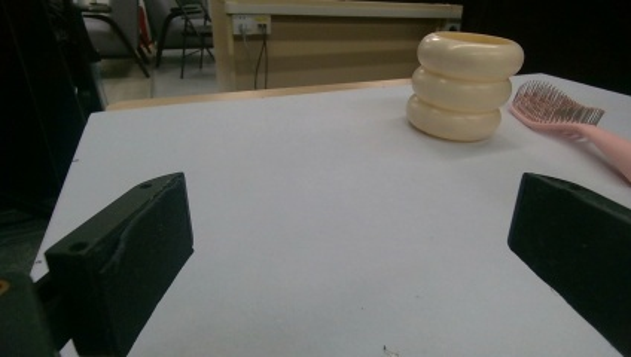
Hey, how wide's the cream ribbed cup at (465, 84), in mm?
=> 101 millimeters
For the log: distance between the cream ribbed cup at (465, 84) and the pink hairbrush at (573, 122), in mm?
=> 155 millimeters
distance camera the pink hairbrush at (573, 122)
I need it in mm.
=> 363 millimeters
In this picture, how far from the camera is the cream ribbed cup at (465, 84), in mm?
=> 318 millimeters
